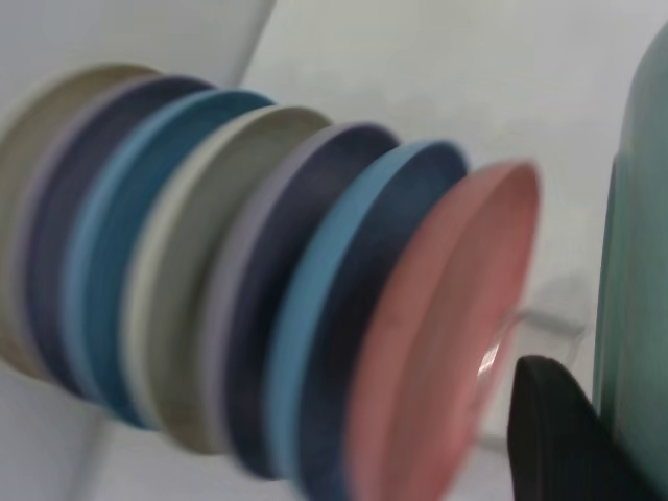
From the camera's viewpoint, the farther of the surface at (281,36) and the surface at (511,347) is the surface at (281,36).
The segment joining the surface at (252,72) and the surface at (553,177) has a length of 24.4 centimeters.
Of the surface at (252,72) and the surface at (555,166), the more distant from the viewpoint is the surface at (252,72).
The surface at (555,166) and the surface at (39,484) are 42.4 centimeters apart.
The surface at (511,347) and the surface at (463,39) are 22.7 centimeters apart.
